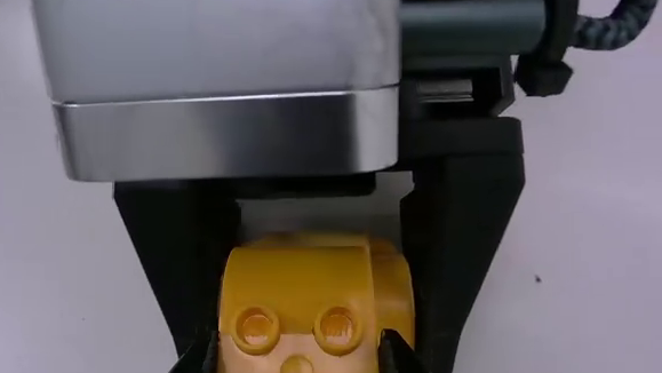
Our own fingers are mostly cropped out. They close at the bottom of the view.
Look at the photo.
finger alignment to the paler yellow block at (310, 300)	right 2 mm, up 12 mm
